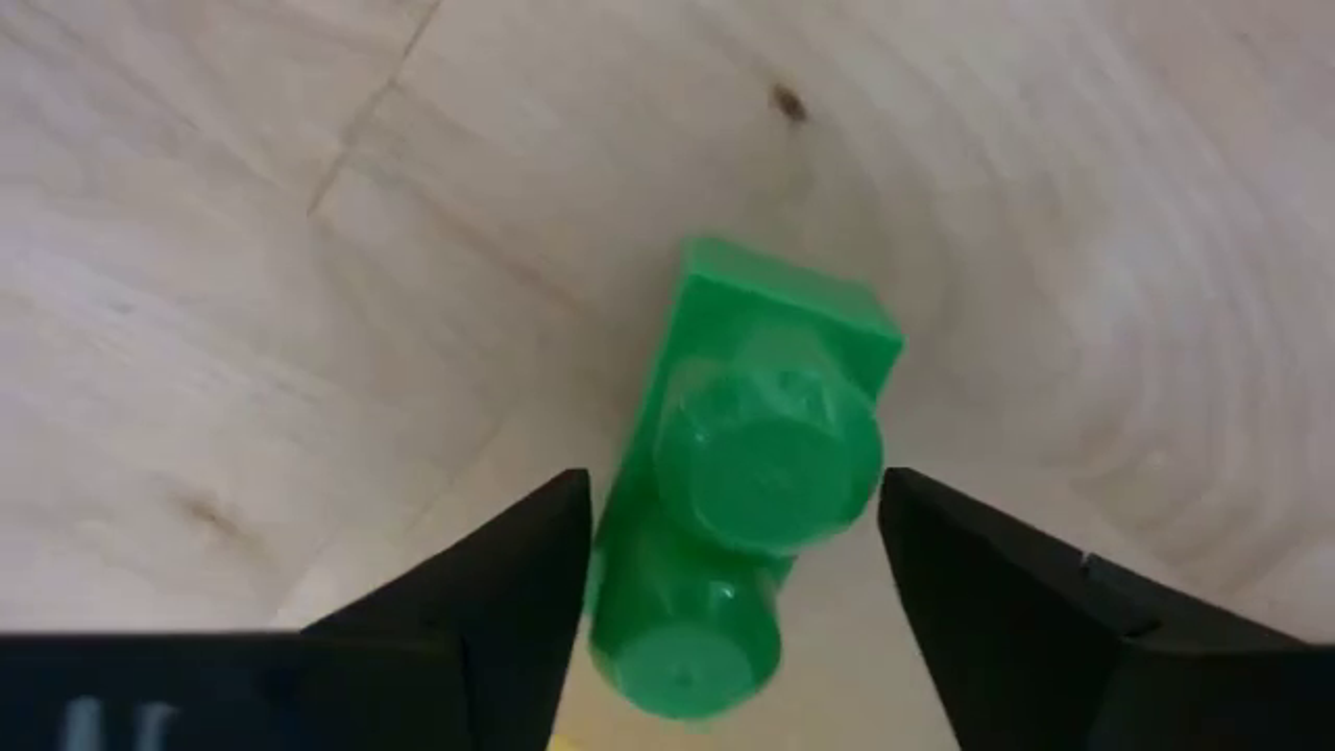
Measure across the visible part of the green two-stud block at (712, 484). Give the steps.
True size ≈ 3.4 cm
Edge pixels: (622, 457), (846, 526)
Size in pixels = √((846 - 622)² + (526 - 457)²) = 234 px
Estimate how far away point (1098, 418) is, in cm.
11.4
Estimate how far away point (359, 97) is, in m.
0.100
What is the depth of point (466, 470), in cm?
12.5
